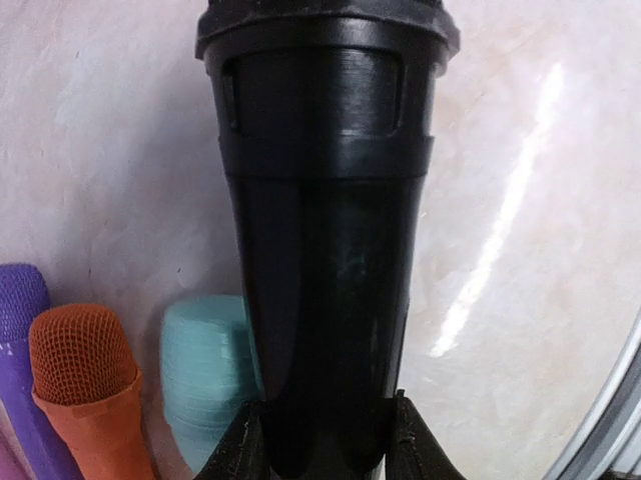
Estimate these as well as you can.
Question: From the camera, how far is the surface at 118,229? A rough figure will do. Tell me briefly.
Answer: Depth: 5 in.

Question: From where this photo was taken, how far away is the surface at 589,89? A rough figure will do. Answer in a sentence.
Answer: Its depth is about 5 in.

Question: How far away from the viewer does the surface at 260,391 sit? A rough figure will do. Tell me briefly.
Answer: Maybe 3 in.

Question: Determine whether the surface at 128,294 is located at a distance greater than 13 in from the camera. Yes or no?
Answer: no

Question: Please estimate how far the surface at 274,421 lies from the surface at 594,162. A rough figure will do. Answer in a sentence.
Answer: That's roughly 6 in.

